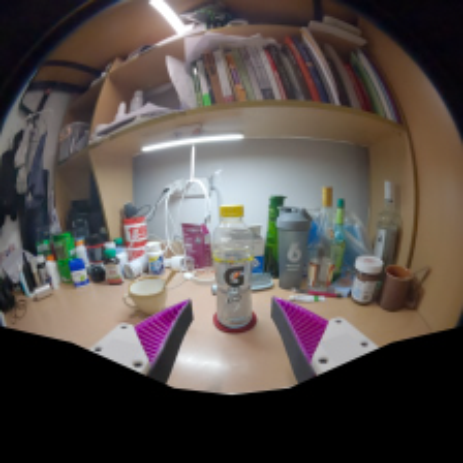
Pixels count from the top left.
Quick check: the bottle near (232, 242) wider than 4.1 in?
A) Yes
B) No

B

How far is the bottle near (232, 242) from where the picture was taken?
A) 10.4 in
B) 5.2 in

A

